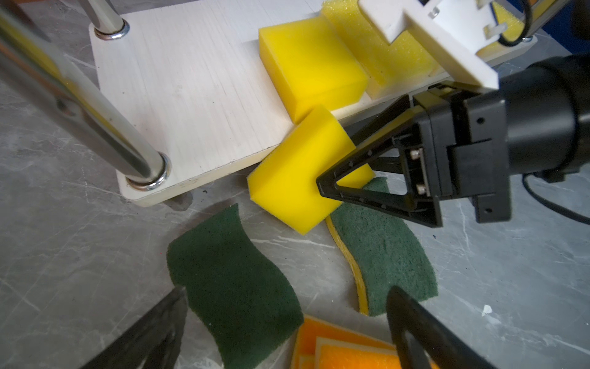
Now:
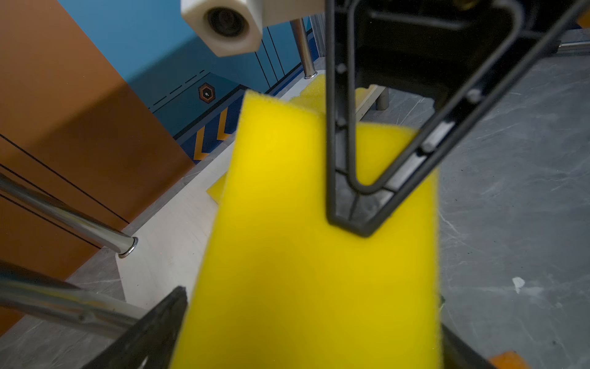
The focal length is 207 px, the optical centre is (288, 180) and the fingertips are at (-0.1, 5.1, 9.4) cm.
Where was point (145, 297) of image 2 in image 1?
[133, 116]
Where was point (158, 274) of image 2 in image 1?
[157, 98]
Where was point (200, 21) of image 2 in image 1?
out of view
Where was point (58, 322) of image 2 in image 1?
[16, 89]
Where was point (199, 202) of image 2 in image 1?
[233, 35]
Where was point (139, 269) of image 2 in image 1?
[128, 73]
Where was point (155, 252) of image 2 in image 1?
[156, 64]
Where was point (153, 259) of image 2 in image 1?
[152, 73]
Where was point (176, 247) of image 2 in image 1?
[188, 77]
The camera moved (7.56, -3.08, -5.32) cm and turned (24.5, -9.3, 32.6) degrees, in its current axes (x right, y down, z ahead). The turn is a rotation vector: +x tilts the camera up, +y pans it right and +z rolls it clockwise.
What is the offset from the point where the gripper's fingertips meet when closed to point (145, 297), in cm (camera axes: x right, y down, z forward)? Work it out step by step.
In image 1: (133, 116)
Lens distortion: small
Without the rotation = (133, 116) rotated by (-24.5, 9.3, -32.6) degrees = (188, 283)
Disparity in x = 188 - 145 = 43 px
Pixels from centre = 188 - 288 = -100 px
Depth = (focal length * move right - pixels from centre * move ahead) / disparity = (207 * 7.56 - (-100) * (-5.32)) / 43 = (1564.92 - 532) / 43 = 1032.92 / 43 = 24.0 cm
Right of the camera ≈ -16.5 cm
Down from the camera ≈ 12.7 cm
From the fingertips = (right, down, depth) - fingertips = (-16.5, 12.7, 24.0) - (-0.1, 5.1, 9.4) = (-16.4, 7.6, 14.6) cm
Between the fingers? no
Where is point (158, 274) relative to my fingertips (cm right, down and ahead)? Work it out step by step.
In image 1: (157, 98)
Lens distortion: small
Without the rotation = (157, 98) rotated by (-24.5, 9.3, -32.6) degrees = (202, 255)
Disparity in x = 202 - 158 = 44 px
Pixels from centre = 202 - 288 = -86 px
Depth = (focal length * move right - pixels from centre * move ahead) / disparity = (207 * 7.56 - (-86) * (-5.32)) / 44 = (1564.92 - 457.52) / 44 = 1107.4 / 44 = 25.2 cm
Right of the camera ≈ -15.8 cm
Down from the camera ≈ 10.6 cm
From the fingertips = (right, down, depth) - fingertips = (-15.8, 10.6, 25.2) - (-0.1, 5.1, 9.4) = (-15.7, 5.5, 15.8) cm
Between the fingers? no
